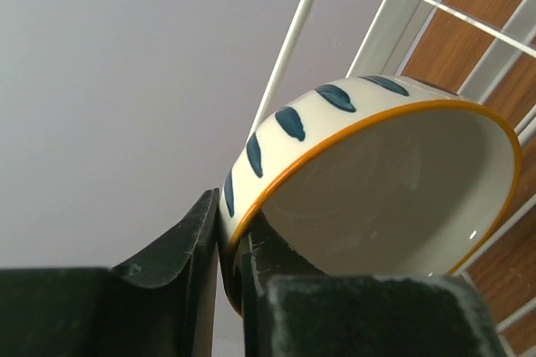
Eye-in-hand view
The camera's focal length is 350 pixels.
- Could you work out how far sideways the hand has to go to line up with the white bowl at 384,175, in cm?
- 6.6 centimeters right
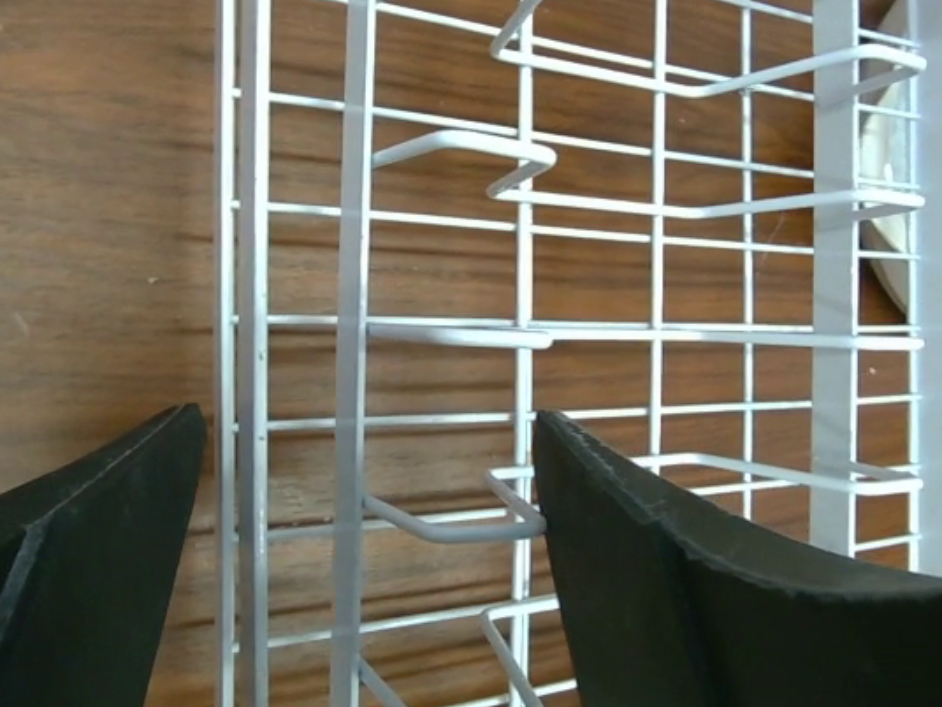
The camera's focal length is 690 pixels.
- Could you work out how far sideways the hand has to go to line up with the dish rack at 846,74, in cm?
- 14.7 centimeters right
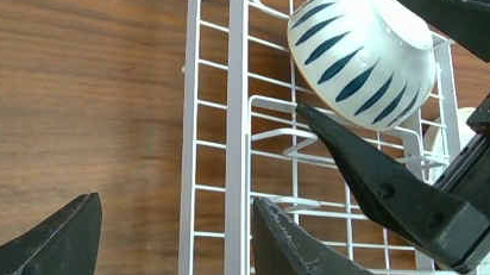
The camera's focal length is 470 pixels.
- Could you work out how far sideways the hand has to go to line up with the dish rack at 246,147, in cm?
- 3.1 centimeters right
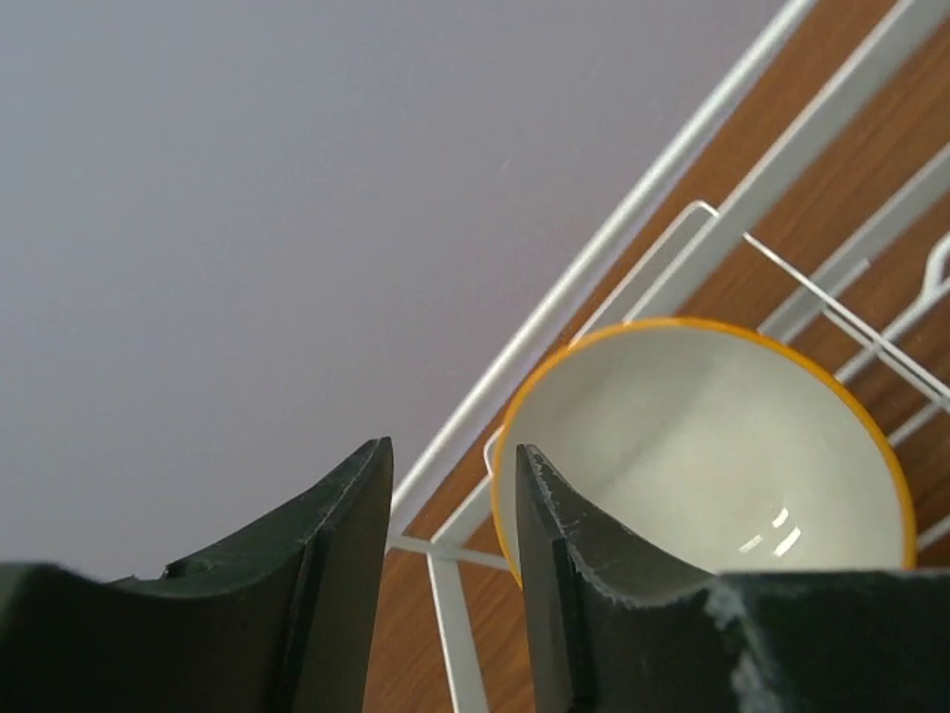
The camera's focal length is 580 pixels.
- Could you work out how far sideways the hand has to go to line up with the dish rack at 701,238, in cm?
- 7.6 centimeters right
